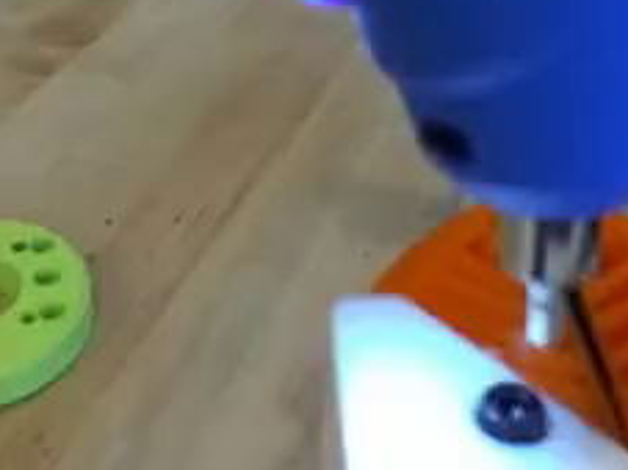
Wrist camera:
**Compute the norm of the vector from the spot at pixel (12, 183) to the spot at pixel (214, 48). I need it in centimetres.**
Around 15.5 cm, point to point.

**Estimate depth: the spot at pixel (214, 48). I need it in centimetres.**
It's about 56.7 cm away.

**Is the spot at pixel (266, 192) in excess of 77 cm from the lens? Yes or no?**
no

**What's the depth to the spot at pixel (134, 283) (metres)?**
That's 0.418 m.

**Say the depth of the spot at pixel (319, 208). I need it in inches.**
Its depth is about 18.2 in.

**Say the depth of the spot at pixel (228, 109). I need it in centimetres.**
I'd estimate 52.0 cm.

